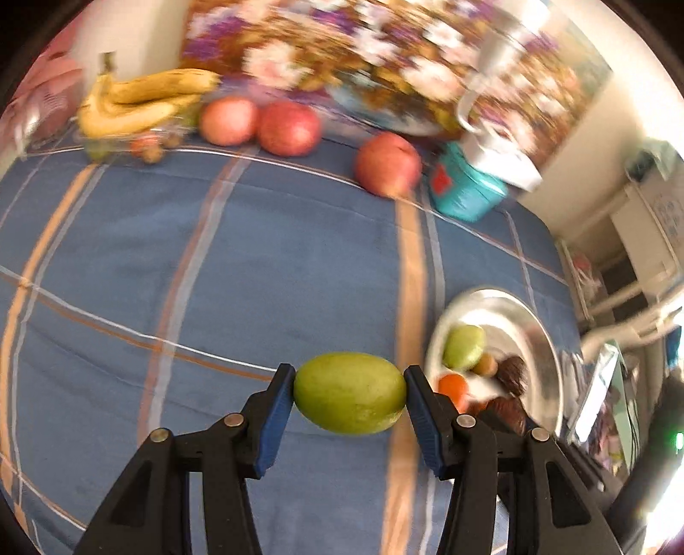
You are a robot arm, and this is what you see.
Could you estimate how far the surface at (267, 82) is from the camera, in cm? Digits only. 24
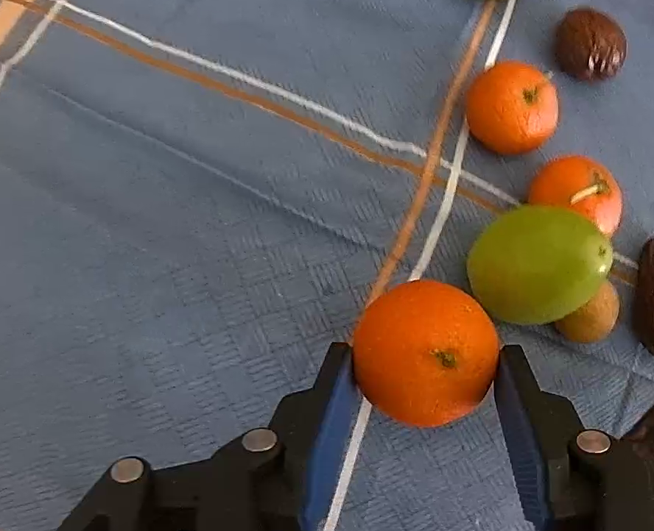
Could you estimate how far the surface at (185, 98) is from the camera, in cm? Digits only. 15
